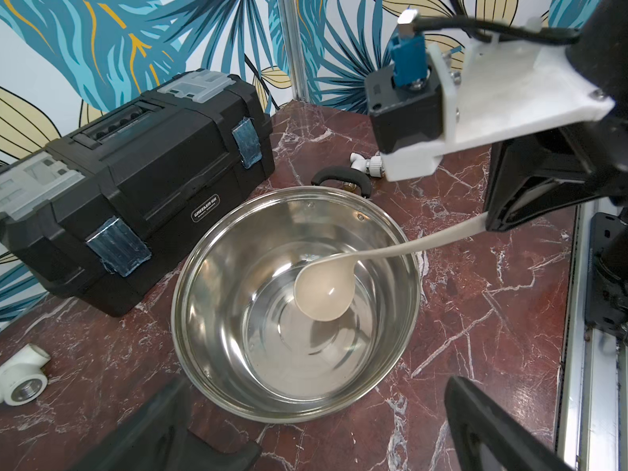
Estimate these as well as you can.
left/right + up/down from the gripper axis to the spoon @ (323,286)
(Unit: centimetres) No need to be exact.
Aligning the claw with the spoon @ (323,286) in the gripper's frame takes 1cm right and 12cm down.
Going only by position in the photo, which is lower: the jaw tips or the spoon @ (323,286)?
In the photo, the jaw tips appear lower than the spoon @ (323,286).
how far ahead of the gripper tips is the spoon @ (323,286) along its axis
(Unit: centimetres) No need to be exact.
The approach-axis offset between the TCP and the spoon @ (323,286) is 22cm.
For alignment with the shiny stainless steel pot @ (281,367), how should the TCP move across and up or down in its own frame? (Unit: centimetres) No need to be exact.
To center the shiny stainless steel pot @ (281,367) on the tool axis, the gripper moves 4cm left and 21cm down.
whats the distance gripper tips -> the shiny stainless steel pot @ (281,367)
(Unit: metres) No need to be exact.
The separation between the fingertips and the shiny stainless steel pot @ (281,367) measures 0.27m.
